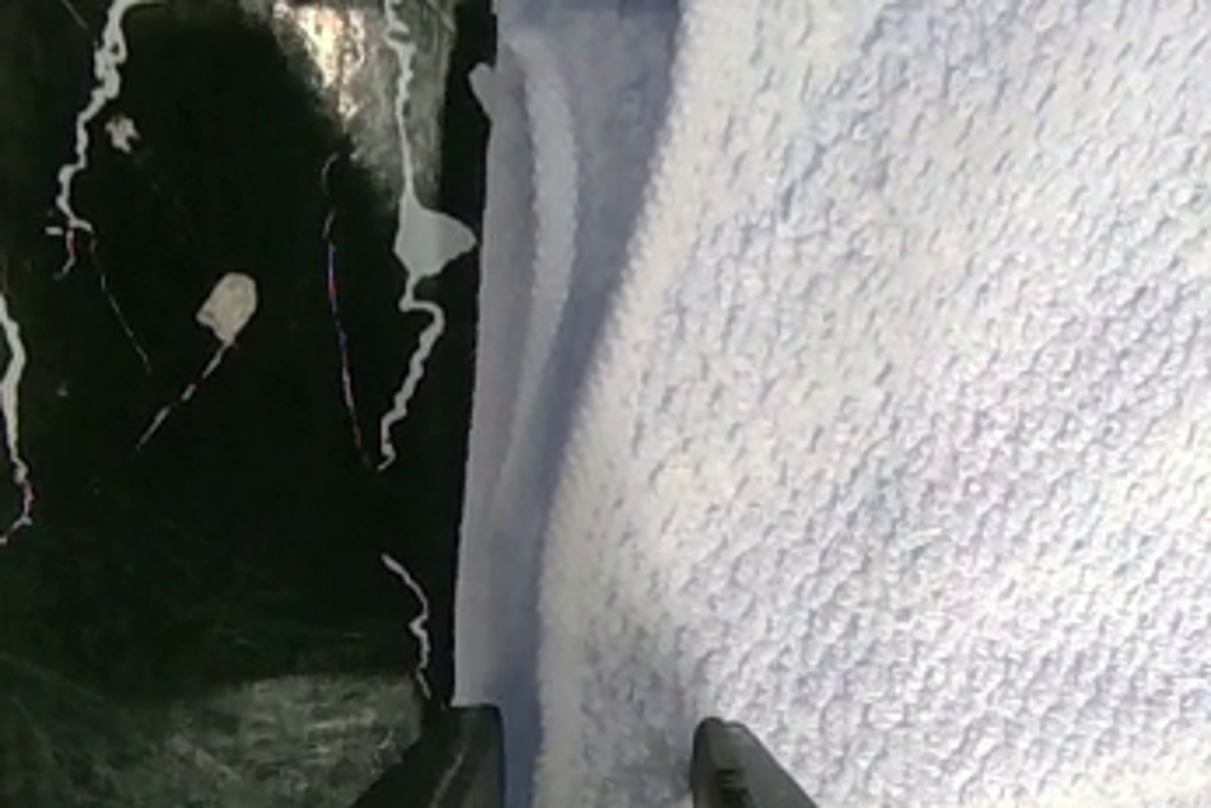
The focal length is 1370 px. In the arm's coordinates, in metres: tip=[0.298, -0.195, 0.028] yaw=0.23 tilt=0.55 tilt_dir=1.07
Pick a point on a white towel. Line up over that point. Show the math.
White towel: at (1104, 348)
Where the gripper would land: (596, 749)
Offset right in the image: about 0.058 m
Offset up in the image: about 0.040 m
Image right, in the arm's axes = (cos(yaw), sin(yaw)) = (cos(0.23), sin(0.23)) = (0.974, 0.228)
Image up, in the arm's axes = (-sin(yaw), cos(yaw)) = (-0.228, 0.974)
Move = offset right * image right + offset up * image up = 0.058 * (0.974, 0.228) + 0.040 * (-0.228, 0.974) = (0.047, 0.052) m
New position = tip + move = (0.298, -0.195) + (0.047, 0.052) = (0.345, -0.143) m
Length of the move = sqrt(0.047^2 + 0.052^2) = 0.070 m
Lined up before moving (within 0.02 m)? 0.070 >= 0.02, so no
